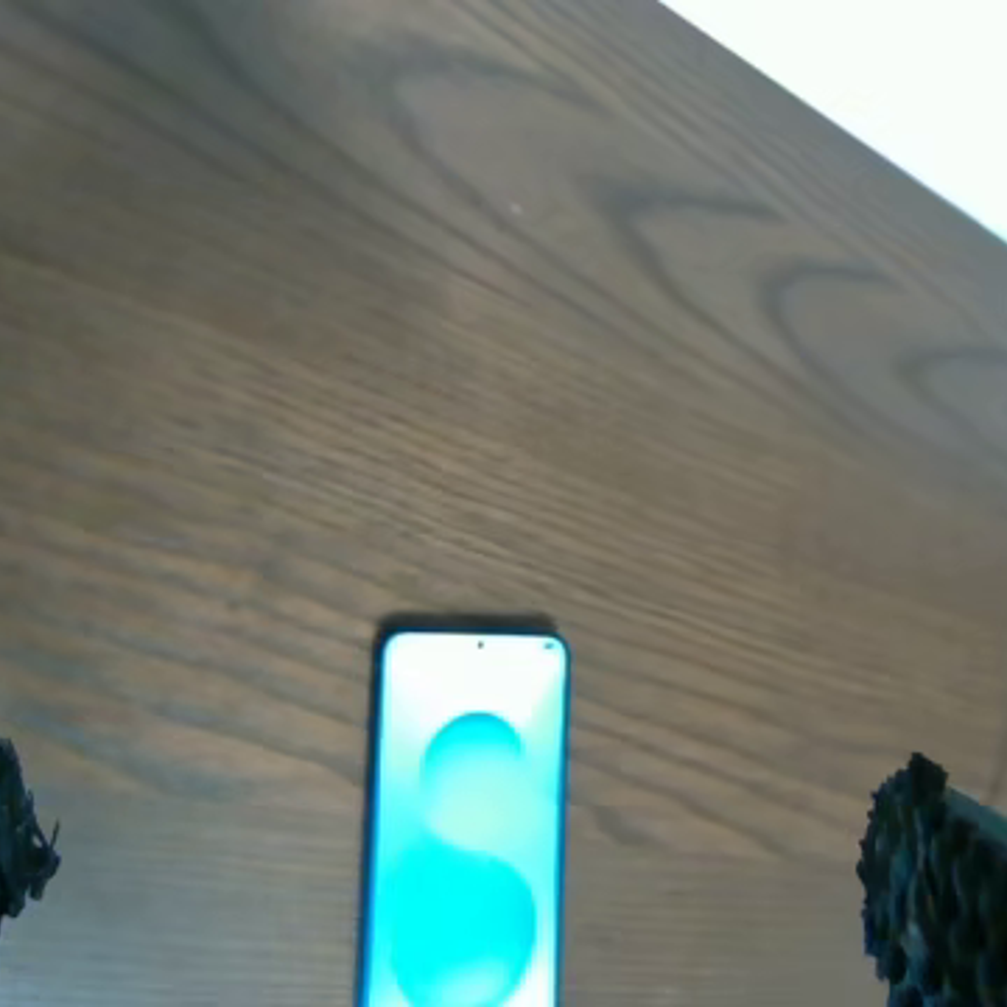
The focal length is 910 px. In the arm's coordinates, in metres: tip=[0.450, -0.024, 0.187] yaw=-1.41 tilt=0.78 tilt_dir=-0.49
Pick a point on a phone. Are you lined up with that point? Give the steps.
Phone: at (462, 851)
Where the gripper would land if it went straight down: (101, 698)
Error right in the picture ≈ 0.115 m
Error up in the picture ≈ -0.053 m
Picture right, in the arm's axes = (cos(yaw), sin(yaw)) = (cos(-1.41), sin(-1.41)) = (0.160, -0.987)
Picture up, in the arm's axes = (-sin(yaw), cos(yaw)) = (0.987, 0.160)
Move = error right × picture right + error up × picture up = 0.115 × (0.160, -0.987) + (-0.053) × (0.987, 0.160) = (-0.034, -0.122) m
Goal = tip + move = (0.450, -0.024) + (-0.034, -0.122) = (0.416, -0.146) m
Distance to move = √((-0.034)² + (-0.122)²) = 0.127 m
Lined up (within 0.02 m)? 0.127 ≥ 0.02, so no
